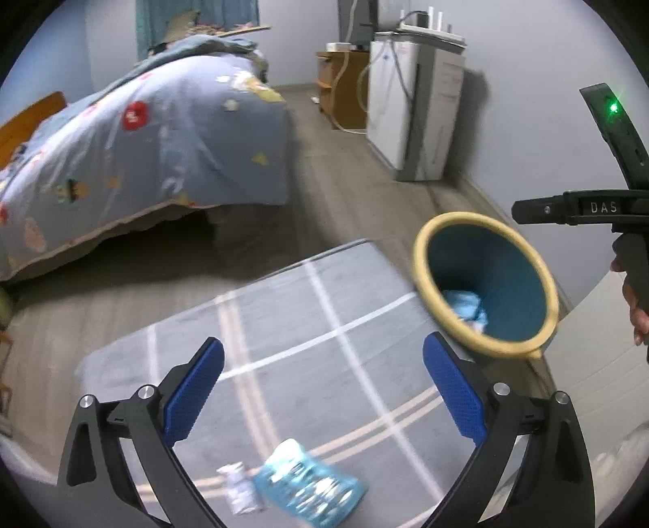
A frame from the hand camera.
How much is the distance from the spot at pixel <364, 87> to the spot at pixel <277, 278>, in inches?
It comes to 51.6 in.

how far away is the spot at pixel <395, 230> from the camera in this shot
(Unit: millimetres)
About 741 mm from the camera.

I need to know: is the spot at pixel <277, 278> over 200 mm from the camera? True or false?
True.

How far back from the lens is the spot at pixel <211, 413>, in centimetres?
22.4 cm from the camera.

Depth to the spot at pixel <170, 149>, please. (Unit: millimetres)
Approximately 420 mm.

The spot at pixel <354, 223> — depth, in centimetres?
The depth is 76.1 cm.

